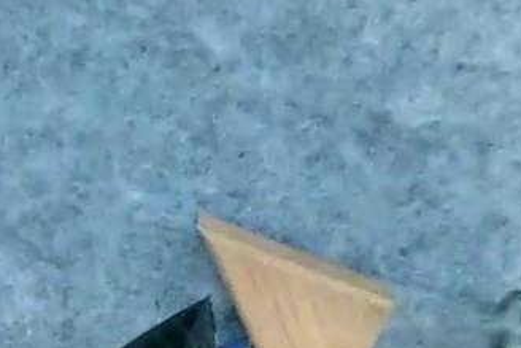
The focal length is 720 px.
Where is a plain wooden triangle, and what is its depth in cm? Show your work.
Position in the image: (301, 320)
Edge pixels: (250, 338), (377, 279)
Size in pixels = sqrt((377 - 250)^2 + (338 - 279)^2) = 140 px
True size ≈ 2.3 cm
Distance from the camera = focal length * true size / size in pixels = 720 * 2.3 / 140 = 11.8 cm
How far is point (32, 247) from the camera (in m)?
0.119
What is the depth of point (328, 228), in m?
0.118
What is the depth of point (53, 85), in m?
0.109
